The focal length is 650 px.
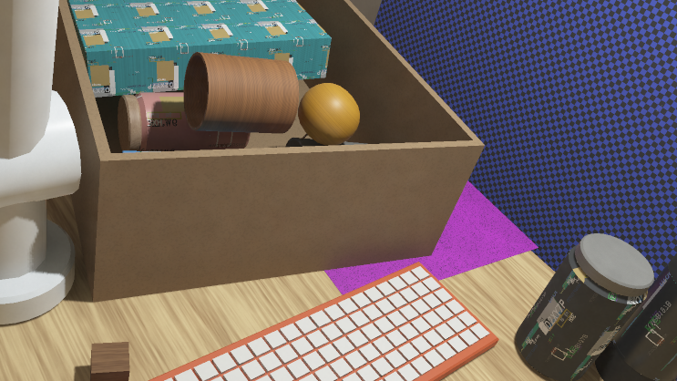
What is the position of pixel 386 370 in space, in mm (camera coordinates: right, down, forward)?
(47, 174, 623)

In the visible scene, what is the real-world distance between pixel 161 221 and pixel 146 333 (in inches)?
4.34

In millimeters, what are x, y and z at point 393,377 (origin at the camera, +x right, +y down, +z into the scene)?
(52, 180, 619)

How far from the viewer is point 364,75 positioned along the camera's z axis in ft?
2.955

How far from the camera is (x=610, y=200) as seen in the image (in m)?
1.151

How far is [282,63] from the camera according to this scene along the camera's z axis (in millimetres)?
727

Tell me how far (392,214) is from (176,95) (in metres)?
0.303

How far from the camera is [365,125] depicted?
0.905 m

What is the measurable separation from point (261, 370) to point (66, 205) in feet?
0.977

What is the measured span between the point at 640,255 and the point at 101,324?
53.1 cm

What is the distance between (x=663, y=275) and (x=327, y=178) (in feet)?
1.163

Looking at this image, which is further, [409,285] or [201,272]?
[409,285]

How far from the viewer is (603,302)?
620 mm

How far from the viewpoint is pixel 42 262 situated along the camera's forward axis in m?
0.592

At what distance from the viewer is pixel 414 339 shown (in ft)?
2.194

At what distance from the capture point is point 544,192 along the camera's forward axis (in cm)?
125.4

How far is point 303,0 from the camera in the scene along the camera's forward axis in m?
1.050

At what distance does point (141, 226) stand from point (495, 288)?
434mm

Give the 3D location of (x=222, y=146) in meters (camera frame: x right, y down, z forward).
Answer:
(-0.146, -0.056, 0.811)
